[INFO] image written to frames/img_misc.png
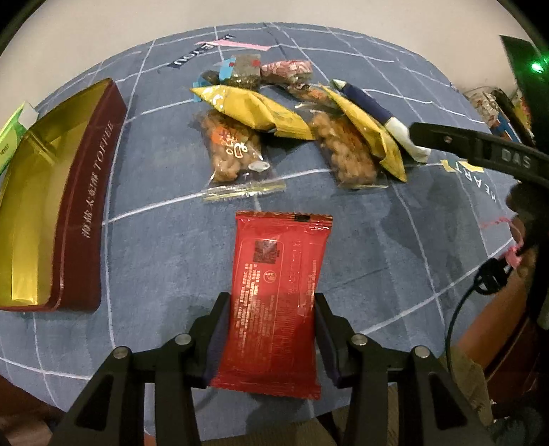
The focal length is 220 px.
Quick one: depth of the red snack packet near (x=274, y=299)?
11.2 centimetres
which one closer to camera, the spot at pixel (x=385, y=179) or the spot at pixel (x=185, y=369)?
The spot at pixel (x=185, y=369)
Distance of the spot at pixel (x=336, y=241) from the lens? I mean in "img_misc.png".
14.9 centimetres
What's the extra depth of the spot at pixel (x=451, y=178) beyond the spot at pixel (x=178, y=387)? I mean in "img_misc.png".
14.7 centimetres
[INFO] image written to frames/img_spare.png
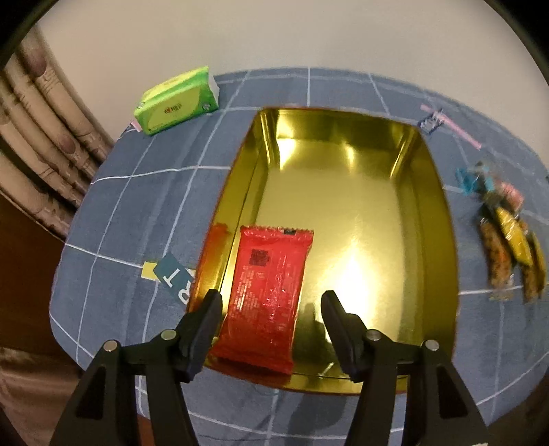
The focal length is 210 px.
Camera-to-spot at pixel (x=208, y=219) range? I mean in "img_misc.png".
14.8 centimetres
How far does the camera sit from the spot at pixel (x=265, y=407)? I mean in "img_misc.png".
10.1 centimetres
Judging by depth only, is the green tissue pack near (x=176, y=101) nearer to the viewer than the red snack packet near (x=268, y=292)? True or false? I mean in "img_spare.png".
False
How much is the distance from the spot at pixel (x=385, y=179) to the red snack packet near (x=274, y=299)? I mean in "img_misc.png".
13.6 centimetres
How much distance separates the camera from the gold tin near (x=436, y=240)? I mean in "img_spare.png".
13.6 centimetres
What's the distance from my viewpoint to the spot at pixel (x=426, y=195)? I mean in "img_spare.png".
15.8 centimetres
